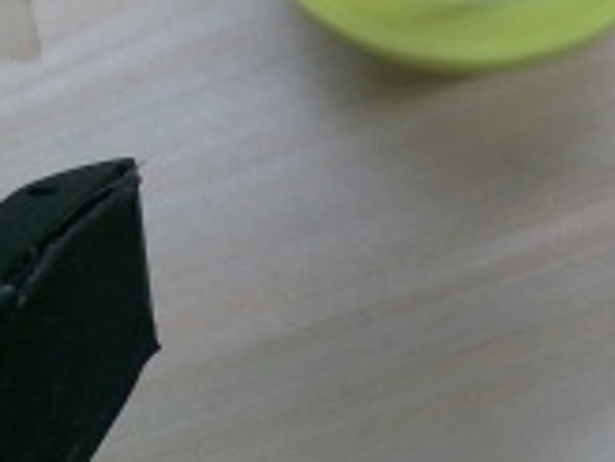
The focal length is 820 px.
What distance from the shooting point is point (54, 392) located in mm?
80

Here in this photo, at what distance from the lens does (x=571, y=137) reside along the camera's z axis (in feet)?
0.560

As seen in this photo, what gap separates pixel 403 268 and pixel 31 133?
0.086 metres

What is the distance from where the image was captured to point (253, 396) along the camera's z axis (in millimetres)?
172

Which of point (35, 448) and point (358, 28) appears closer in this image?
point (35, 448)

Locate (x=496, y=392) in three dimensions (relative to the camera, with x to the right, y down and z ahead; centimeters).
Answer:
(3.9, 3.3, 16.5)

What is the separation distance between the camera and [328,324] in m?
0.172

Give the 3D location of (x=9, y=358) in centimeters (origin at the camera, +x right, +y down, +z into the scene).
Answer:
(-2.4, 1.0, 7.4)

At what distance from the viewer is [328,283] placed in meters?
0.174

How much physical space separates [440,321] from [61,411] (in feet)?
0.332

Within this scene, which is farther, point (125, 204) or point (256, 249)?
point (256, 249)

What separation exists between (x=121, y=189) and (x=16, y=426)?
2.6 centimetres

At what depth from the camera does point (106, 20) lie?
0.628 ft

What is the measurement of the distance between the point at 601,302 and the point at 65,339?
11.8 centimetres

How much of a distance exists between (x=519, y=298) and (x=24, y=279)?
114mm

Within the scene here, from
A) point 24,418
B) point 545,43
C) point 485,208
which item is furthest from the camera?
point 485,208

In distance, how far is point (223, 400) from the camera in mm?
173

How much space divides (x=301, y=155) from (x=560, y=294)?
63 millimetres

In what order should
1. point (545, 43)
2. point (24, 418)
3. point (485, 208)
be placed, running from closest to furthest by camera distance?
1. point (24, 418)
2. point (545, 43)
3. point (485, 208)

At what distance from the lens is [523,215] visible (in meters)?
0.170

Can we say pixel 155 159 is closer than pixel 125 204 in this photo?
No

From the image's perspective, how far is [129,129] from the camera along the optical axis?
0.186 metres

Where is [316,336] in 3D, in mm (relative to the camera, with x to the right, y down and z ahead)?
(3, 21, 172)
